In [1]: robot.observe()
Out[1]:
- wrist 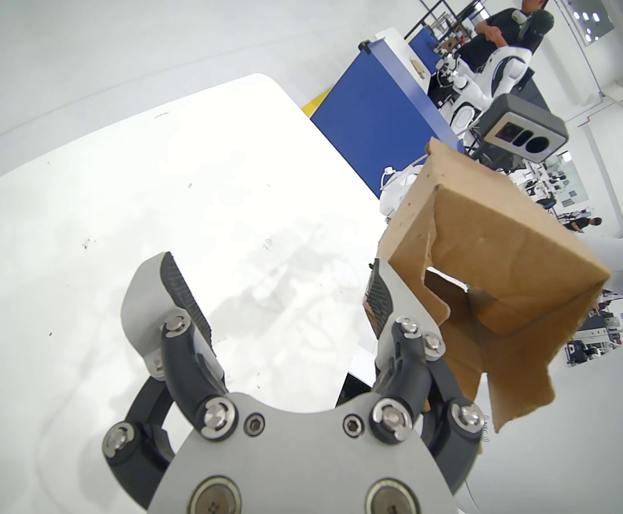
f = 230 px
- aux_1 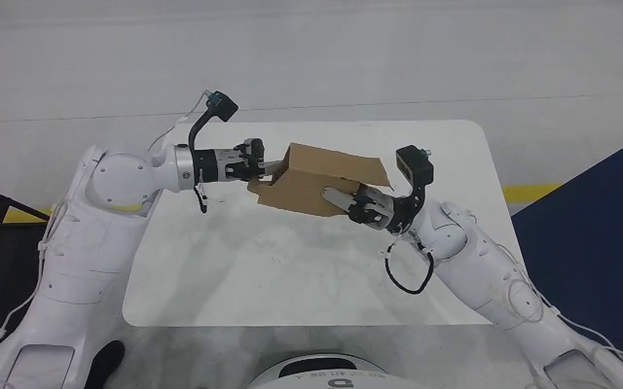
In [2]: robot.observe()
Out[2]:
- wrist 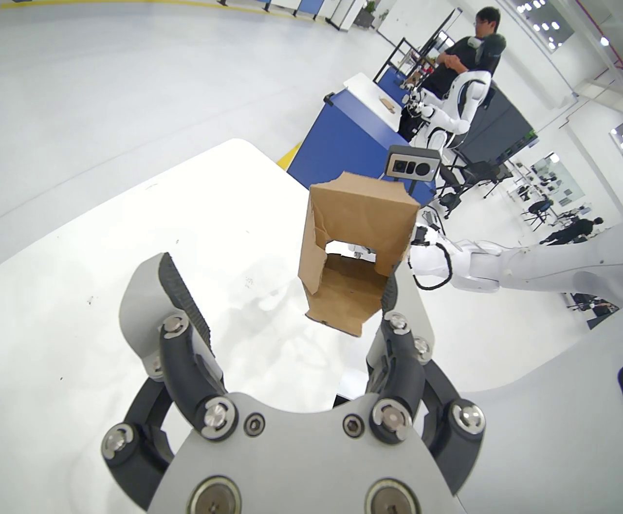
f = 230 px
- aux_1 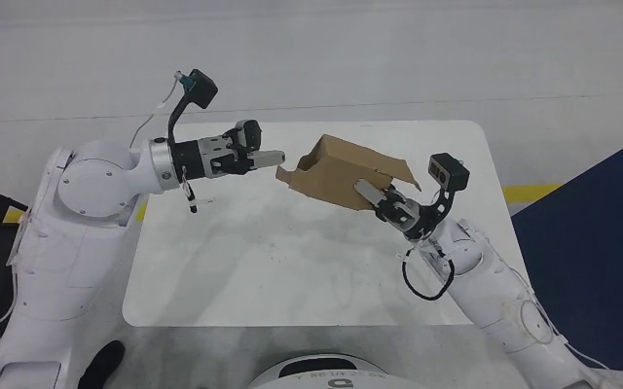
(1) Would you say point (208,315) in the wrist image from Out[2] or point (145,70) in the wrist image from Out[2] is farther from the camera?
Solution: Point (145,70) in the wrist image from Out[2].
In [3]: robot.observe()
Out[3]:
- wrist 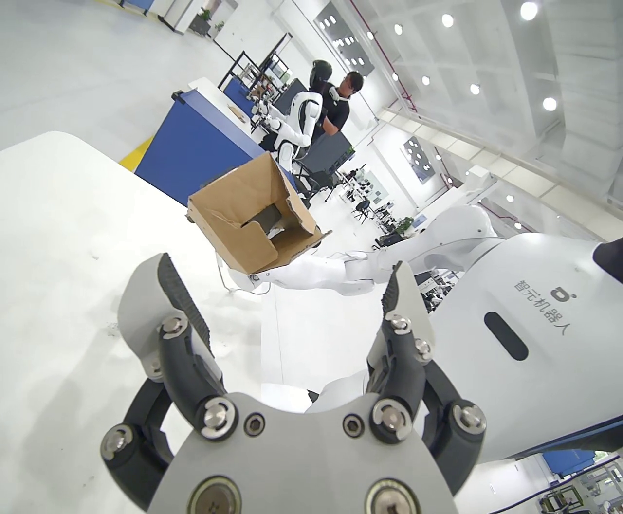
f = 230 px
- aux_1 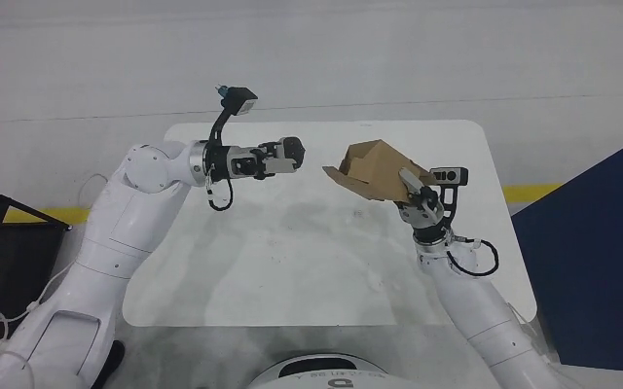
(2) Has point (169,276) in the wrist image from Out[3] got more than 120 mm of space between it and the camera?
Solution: No.
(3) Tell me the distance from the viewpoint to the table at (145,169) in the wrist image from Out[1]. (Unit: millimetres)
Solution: 359 mm.
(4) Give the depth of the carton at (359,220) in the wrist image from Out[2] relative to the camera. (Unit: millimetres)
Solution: 182 mm.
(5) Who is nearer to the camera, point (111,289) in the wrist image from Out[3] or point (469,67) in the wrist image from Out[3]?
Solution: Point (111,289) in the wrist image from Out[3].
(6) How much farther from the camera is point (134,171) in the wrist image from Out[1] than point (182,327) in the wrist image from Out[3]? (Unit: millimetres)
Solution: 274 mm.
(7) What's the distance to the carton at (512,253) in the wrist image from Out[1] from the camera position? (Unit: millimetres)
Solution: 107 mm.
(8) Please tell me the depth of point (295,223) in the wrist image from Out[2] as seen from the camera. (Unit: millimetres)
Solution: 664 mm.
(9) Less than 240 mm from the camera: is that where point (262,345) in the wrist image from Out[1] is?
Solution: No.
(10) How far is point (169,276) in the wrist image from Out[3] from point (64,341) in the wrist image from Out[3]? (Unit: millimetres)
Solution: 343 mm.
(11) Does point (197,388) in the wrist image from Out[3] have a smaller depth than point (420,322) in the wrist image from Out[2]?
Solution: Yes.
